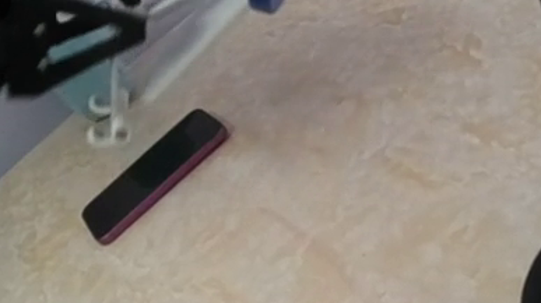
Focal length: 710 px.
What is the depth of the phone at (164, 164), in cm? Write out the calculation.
Real size ~ 14.6 cm
Endpoints: (90, 231), (215, 119)
Size in pixels = sqrt((215 - 90)**2 + (231 - 119)**2) = 168 px
Distance from the camera = focal length * real size / size in pixels = 710 * 14.6 / 168 = 61.7 cm
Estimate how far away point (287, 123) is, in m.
0.584
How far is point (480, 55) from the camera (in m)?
0.532
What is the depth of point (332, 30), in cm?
66.9
